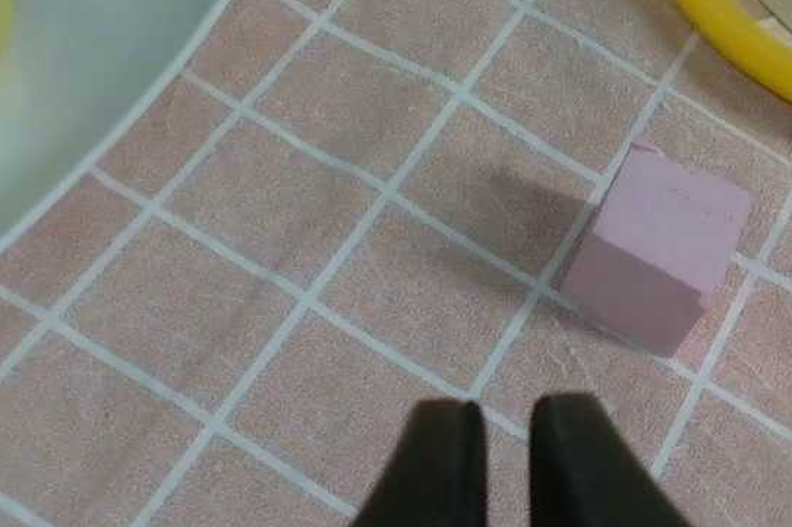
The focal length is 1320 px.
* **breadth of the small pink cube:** 1.4 inches
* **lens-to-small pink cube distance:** 12.6 inches
